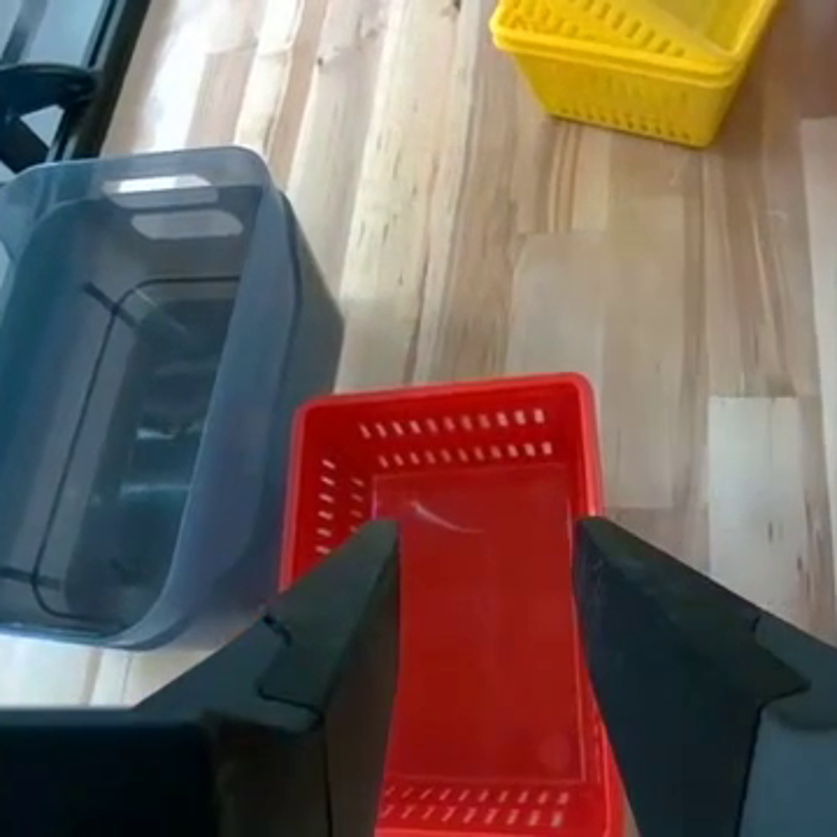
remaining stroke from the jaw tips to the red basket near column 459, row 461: 20 cm.
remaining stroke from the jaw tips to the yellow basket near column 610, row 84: 27 cm.
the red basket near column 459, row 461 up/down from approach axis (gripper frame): Down by 7 cm.
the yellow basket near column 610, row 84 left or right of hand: Right.
